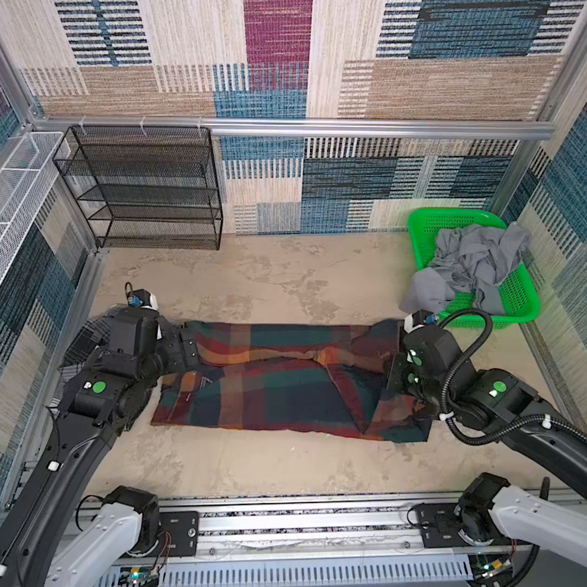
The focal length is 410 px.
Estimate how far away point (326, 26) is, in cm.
81.9
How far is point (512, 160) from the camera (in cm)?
107.7
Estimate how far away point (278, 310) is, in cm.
107.1
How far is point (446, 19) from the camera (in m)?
0.82
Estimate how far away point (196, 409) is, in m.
0.88
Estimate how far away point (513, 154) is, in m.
1.07
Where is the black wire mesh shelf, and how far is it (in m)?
(139, 187), 1.130 m
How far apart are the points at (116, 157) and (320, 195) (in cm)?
55.7
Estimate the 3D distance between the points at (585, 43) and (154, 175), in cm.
101.5
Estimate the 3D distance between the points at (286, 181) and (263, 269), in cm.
25.2
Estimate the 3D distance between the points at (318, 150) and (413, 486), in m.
0.80
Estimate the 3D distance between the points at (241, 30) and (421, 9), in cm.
35.6
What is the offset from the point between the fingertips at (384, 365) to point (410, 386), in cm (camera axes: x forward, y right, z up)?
-12.6, 0.7, -0.7
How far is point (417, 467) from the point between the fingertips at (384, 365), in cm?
22.9
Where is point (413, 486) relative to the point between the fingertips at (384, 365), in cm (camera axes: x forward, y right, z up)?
1.5, 6.0, -24.1
